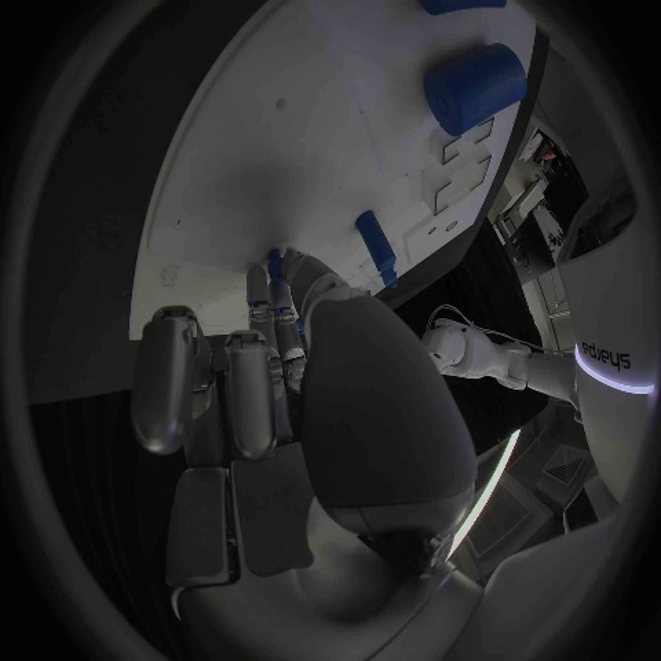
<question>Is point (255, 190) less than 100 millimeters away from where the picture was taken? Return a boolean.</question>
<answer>true</answer>
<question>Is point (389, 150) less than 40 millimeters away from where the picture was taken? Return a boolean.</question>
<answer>false</answer>
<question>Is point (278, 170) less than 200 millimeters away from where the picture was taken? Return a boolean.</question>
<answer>true</answer>
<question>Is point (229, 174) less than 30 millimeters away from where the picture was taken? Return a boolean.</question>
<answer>false</answer>
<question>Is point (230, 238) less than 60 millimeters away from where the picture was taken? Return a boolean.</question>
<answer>false</answer>
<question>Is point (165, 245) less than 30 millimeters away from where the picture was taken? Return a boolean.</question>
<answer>false</answer>
